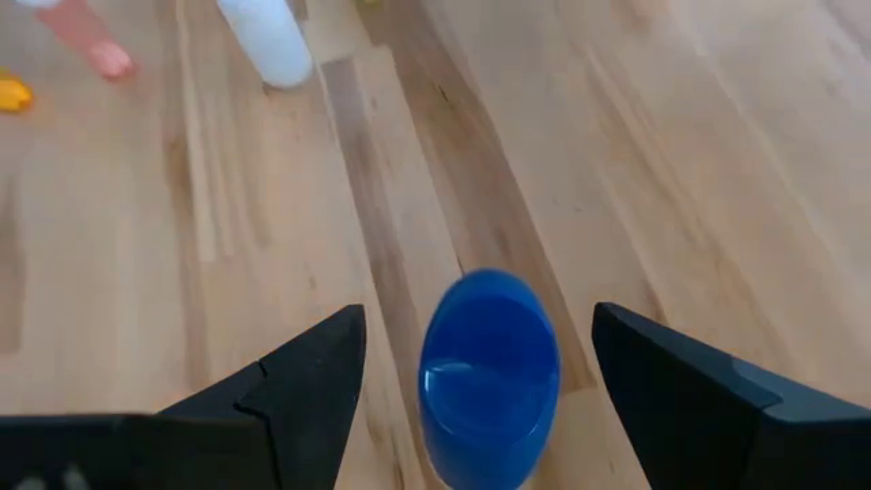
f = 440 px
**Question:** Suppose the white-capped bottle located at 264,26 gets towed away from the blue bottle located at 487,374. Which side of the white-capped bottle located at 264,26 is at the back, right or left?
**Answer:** right

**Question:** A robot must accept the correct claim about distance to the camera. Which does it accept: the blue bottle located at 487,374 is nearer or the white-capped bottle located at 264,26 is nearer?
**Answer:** the blue bottle is nearer

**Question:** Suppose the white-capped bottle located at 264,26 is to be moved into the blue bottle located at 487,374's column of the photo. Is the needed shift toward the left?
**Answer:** no

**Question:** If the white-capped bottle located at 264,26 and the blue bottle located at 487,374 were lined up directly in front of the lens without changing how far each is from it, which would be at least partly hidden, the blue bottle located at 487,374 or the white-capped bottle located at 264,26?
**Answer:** the white-capped bottle

